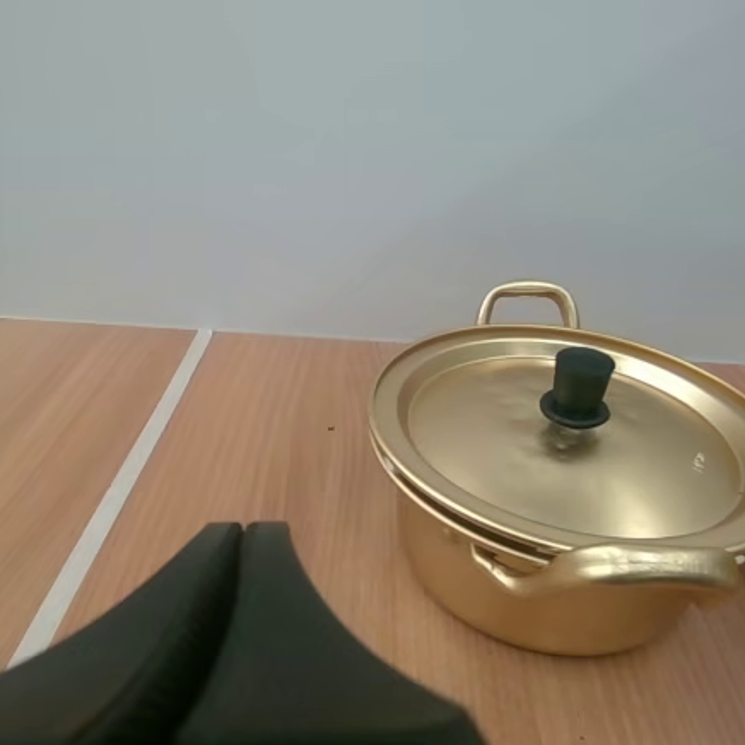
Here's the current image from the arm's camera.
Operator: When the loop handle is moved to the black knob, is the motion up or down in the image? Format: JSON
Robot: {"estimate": "up"}
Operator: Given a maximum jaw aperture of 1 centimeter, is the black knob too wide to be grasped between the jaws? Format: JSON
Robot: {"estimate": true}
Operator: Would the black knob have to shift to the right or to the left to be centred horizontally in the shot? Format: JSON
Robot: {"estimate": "left"}
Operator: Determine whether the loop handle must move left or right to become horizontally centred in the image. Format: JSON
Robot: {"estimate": "left"}
